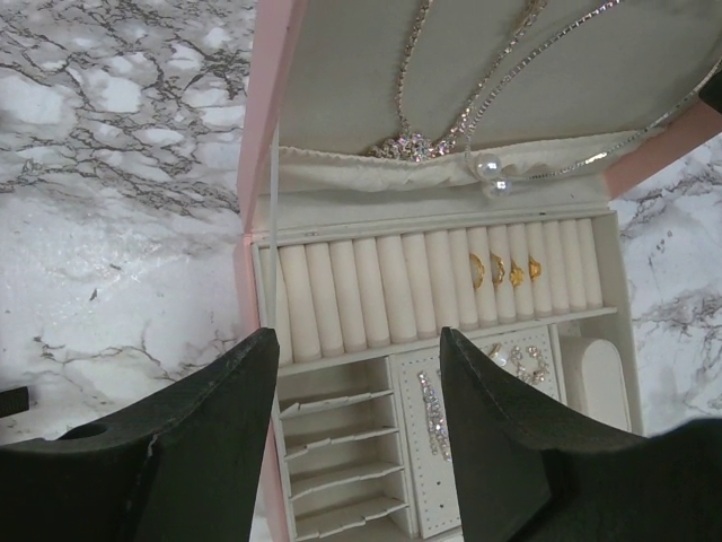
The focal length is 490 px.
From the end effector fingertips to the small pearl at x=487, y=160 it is 4.7 inches.
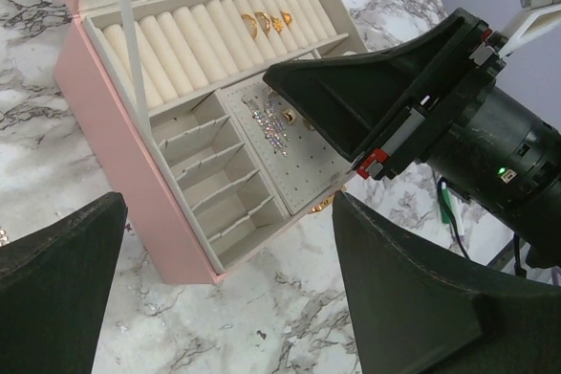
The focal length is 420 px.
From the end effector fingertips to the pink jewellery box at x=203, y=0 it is 7.5 inches.
